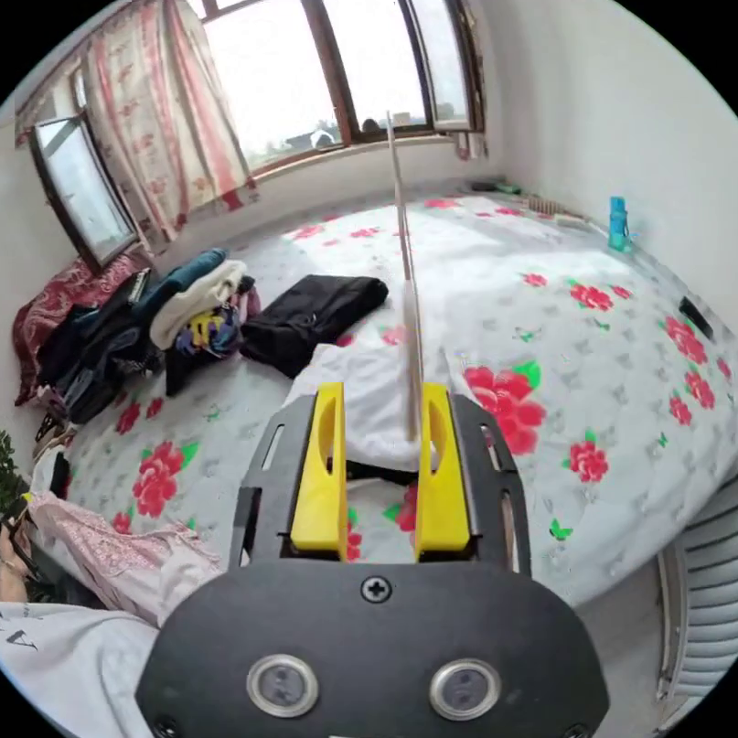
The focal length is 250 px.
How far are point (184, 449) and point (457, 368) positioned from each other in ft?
1.831

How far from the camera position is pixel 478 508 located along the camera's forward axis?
60 millimetres

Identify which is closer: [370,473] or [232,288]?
[370,473]

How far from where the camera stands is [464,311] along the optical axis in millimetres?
523

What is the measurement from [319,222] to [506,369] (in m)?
1.207

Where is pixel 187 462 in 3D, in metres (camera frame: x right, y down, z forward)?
(-0.359, 0.176, 0.401)

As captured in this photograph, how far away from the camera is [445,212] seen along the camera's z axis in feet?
3.254

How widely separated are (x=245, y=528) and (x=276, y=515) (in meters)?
0.010

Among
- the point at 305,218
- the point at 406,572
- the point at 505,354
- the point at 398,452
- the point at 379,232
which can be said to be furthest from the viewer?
the point at 305,218

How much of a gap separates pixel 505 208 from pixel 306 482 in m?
1.380

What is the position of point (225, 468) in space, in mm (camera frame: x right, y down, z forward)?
(-252, 170, 380)

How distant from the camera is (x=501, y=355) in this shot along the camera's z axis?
0.426m

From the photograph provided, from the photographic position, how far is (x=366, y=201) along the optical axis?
133.1cm

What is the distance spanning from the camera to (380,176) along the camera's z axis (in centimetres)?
123.8

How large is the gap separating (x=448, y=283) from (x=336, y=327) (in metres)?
0.306

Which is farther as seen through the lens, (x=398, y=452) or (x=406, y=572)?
(x=398, y=452)

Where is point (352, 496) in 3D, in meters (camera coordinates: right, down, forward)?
(-0.022, 0.171, 0.315)

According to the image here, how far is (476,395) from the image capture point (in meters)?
0.380

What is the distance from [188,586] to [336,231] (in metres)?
1.228

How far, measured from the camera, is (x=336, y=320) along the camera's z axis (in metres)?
0.520

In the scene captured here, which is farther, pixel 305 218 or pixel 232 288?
pixel 305 218

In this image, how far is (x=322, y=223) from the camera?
3.838ft

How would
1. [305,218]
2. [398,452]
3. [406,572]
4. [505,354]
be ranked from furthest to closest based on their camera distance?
[305,218]
[505,354]
[398,452]
[406,572]
